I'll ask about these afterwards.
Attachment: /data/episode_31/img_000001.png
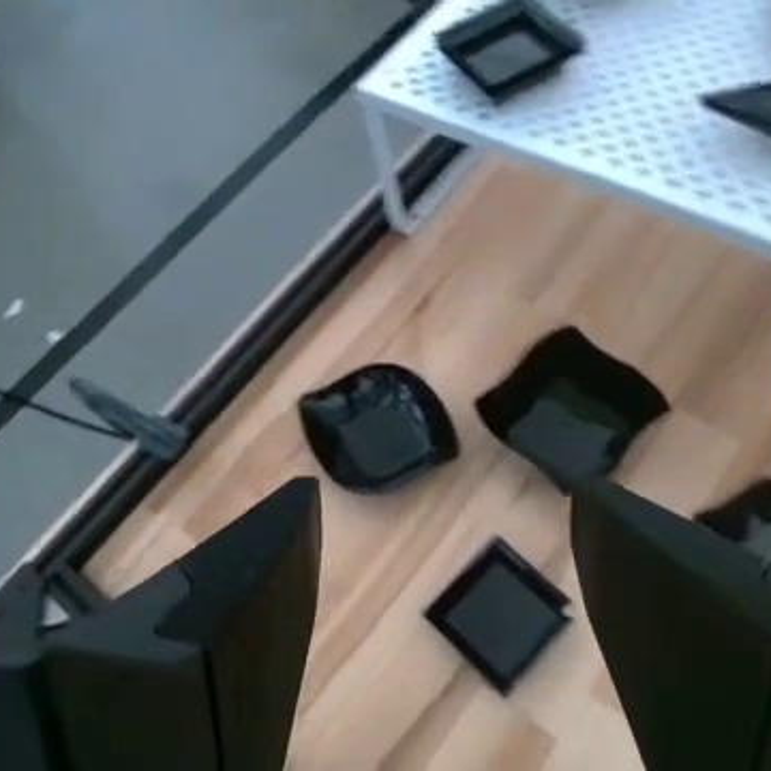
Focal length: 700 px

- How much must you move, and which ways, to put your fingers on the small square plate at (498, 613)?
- Approximately 0.05 meters right, 0.19 meters down and 0.22 meters forward.
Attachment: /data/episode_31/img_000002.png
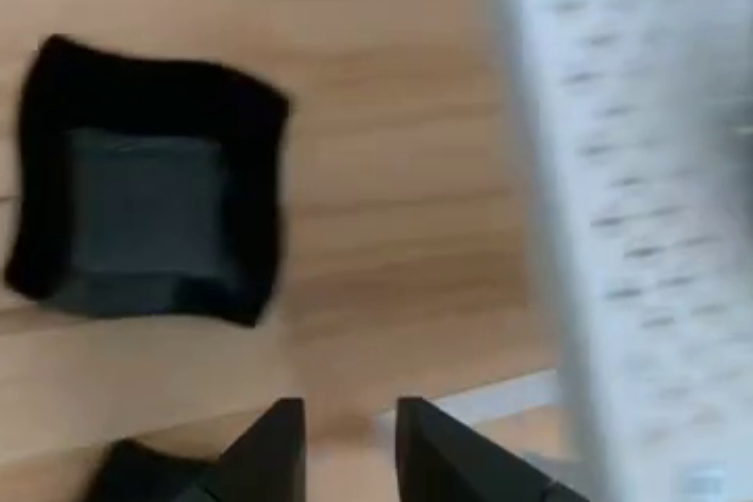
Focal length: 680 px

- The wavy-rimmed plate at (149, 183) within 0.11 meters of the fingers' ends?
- No
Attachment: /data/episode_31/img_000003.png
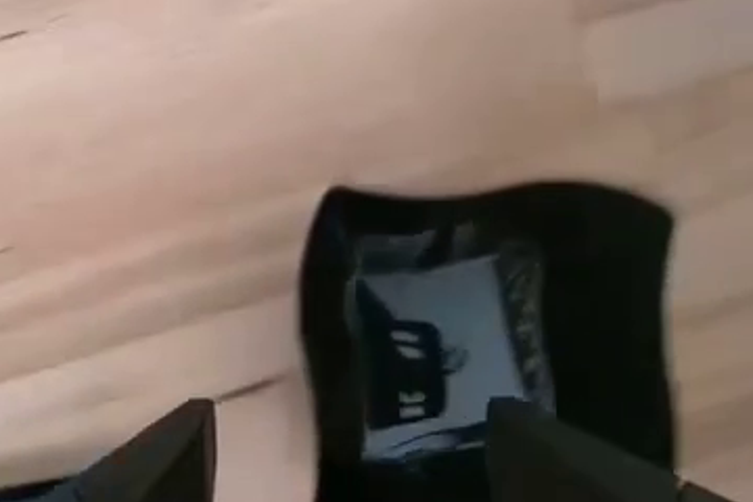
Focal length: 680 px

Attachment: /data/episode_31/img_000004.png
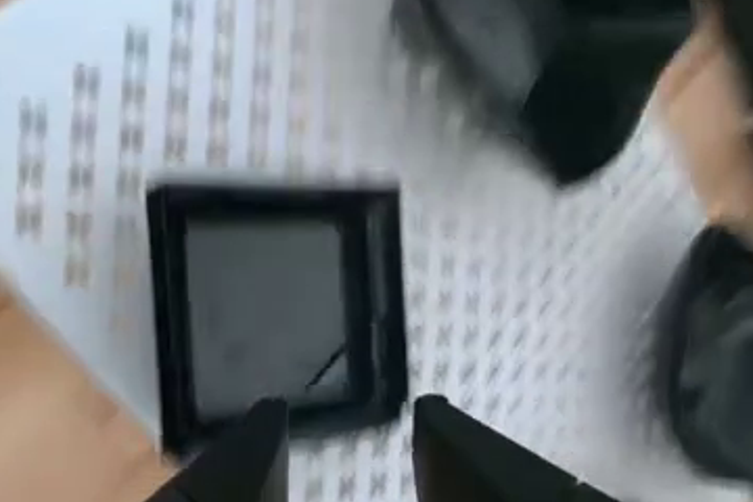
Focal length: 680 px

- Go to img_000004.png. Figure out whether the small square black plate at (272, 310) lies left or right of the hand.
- From what I can see, left.
